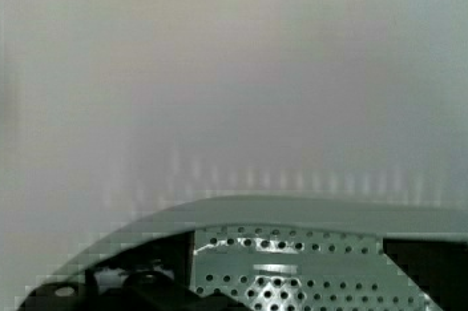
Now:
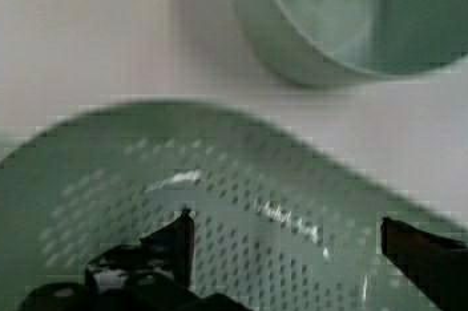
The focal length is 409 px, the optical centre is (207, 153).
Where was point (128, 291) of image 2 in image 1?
on the gripper
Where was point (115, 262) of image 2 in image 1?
on the gripper
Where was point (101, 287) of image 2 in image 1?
on the gripper
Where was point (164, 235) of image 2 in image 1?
on the gripper
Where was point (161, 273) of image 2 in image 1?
on the gripper
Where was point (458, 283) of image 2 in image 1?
on the gripper
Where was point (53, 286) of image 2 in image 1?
on the gripper
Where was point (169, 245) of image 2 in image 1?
on the gripper
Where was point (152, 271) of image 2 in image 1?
on the gripper
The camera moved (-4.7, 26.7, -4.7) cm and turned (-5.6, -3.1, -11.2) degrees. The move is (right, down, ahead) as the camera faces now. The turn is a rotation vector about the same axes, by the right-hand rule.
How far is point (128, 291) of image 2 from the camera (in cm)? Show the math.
Match in image 1: it moves with the camera, so can't triangulate
Estimated depth: about 9.9 cm
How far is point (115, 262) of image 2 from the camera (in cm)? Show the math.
Match in image 1: it moves with the camera, so can't triangulate
Estimated depth: about 11.3 cm
